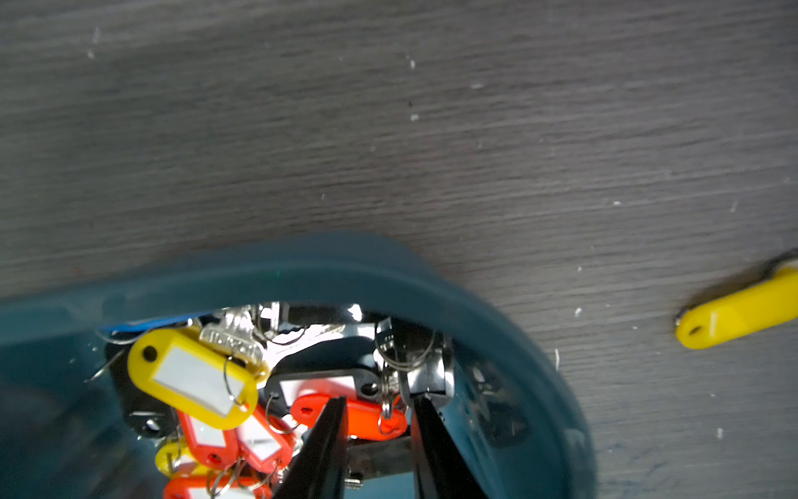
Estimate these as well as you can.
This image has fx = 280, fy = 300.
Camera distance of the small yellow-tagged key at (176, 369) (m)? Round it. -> The small yellow-tagged key at (176, 369) lies at roughly 0.10 m from the camera.
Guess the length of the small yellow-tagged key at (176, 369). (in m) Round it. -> At full length, the small yellow-tagged key at (176, 369) measures close to 0.05 m.
